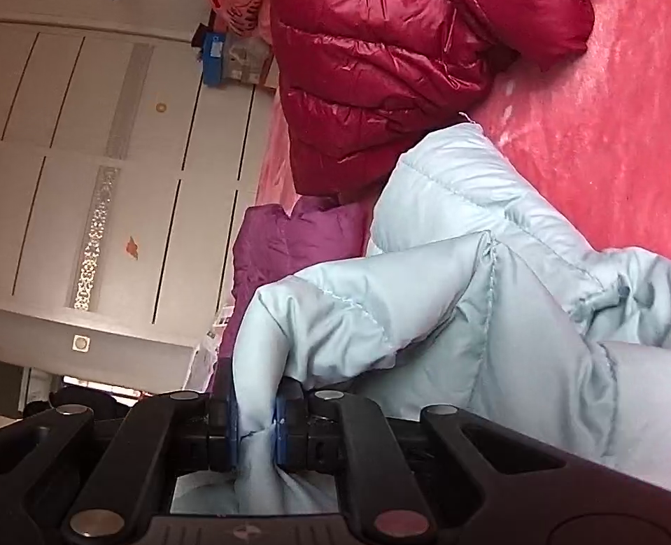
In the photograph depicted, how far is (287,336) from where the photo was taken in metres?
0.12

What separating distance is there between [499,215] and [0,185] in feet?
9.20

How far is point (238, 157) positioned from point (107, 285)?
0.96m

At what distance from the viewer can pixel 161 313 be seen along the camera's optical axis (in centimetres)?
245.3

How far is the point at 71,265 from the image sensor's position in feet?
7.75

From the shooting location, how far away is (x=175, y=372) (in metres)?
2.75

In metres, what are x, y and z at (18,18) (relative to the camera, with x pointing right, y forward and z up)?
(-1.850, 2.392, 1.528)

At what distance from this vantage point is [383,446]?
0.253ft

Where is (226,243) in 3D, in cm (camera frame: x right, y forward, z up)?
(-55.2, 258.6, 14.9)

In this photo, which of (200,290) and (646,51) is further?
(200,290)

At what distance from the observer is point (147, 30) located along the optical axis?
8.537 ft

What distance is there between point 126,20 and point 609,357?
9.993 ft

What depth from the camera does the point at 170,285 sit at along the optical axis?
2.48 m

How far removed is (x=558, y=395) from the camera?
4.83 inches

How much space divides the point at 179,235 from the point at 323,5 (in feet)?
7.71

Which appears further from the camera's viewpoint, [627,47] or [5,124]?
[5,124]

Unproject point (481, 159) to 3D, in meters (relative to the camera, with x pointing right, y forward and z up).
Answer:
(0.077, 0.261, 0.058)

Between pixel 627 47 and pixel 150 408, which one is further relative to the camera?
pixel 627 47

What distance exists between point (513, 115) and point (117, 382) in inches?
110.35

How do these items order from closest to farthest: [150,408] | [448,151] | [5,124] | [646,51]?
1. [150,408]
2. [646,51]
3. [448,151]
4. [5,124]

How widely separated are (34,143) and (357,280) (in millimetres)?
2850

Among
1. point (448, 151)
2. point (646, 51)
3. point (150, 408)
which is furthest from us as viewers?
point (448, 151)

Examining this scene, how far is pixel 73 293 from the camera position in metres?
2.35
